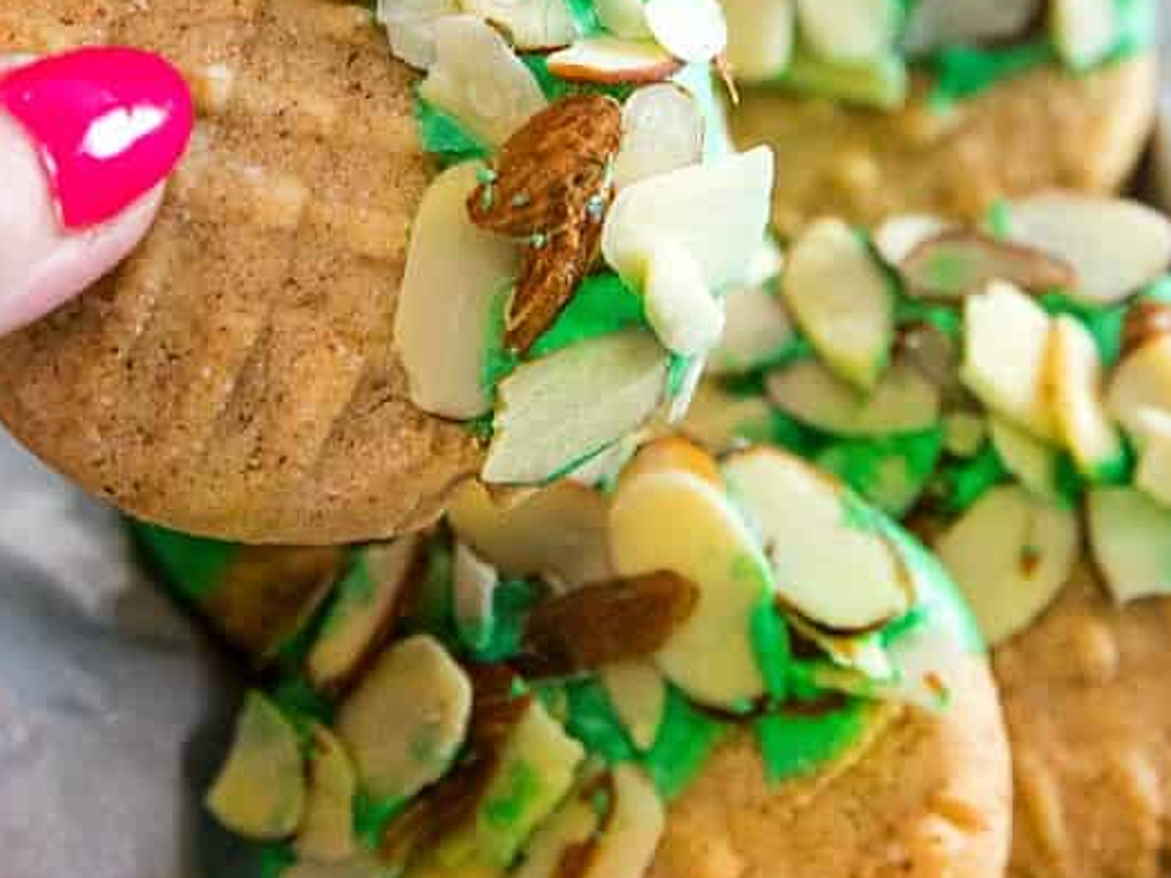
Operator: What is the distance between the camera and the sliced almond at (450, 298)? (Unit: cm) No need to be exact.
Robot: 30
Operator: How far into the scene is the point at (56, 383), counting from the camera? (Unit: cm) No need to be exact.
Robot: 31
Operator: How far away does the point at (716, 852) sit from the point where this was shot? (Unit: cm) No need to be exact.
Robot: 35
Operator: Distance of the point at (930, 202) from the lens? (Unit: cm) No need to be exact.
Robot: 40
Operator: How far does the point at (465, 454) lie from the point of view of this shot? (Unit: cm) No need to be exact.
Robot: 31
Operator: How far does the sliced almond at (450, 298) sit from the point at (56, 383)? (Unit: cm) No need to be exact.
Robot: 3
